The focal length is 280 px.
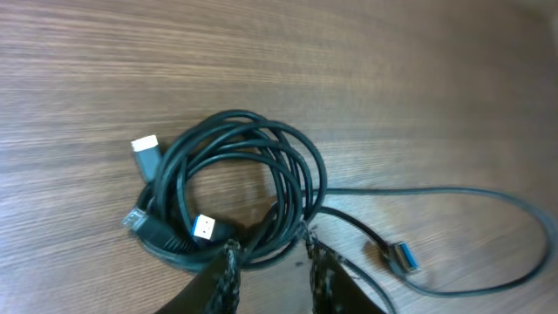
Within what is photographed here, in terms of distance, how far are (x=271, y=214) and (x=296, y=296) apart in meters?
0.077

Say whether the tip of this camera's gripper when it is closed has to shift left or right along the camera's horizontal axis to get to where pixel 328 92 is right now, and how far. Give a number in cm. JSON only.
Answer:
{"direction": "right", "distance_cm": 4.8}

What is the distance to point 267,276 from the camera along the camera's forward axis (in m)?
0.216

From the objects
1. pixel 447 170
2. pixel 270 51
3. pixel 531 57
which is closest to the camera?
pixel 270 51

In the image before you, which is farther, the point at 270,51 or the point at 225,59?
the point at 270,51

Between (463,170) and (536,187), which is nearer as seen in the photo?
(463,170)

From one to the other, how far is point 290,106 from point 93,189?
159 millimetres

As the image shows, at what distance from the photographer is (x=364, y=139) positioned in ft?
0.943

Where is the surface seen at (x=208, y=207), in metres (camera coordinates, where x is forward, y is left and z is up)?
(0.202, 0.050, -0.035)

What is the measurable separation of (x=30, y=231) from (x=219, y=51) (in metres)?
0.167

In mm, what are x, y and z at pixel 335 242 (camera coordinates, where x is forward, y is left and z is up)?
(253, -50, -76)

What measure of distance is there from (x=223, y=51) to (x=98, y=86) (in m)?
0.092

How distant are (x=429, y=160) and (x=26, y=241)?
0.369 metres

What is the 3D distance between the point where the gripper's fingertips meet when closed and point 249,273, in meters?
0.128

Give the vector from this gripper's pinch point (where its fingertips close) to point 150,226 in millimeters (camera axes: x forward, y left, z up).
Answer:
(57, 69, -3)

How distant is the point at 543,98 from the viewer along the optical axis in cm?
53.8

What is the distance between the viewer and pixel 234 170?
8.46 inches

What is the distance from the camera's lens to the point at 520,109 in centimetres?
48.1

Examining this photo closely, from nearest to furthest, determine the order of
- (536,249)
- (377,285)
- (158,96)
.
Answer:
(158,96) → (377,285) → (536,249)

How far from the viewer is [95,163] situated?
0.563ft

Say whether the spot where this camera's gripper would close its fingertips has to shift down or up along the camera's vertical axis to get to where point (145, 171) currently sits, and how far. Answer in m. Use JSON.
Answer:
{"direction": "up", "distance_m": 0.026}

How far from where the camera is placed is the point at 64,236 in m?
0.159

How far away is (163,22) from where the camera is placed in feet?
0.666

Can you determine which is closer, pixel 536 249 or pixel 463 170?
pixel 463 170

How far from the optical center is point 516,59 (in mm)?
498

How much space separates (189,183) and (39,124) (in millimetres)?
91

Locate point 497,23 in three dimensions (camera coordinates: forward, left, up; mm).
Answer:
(479, -373, 231)
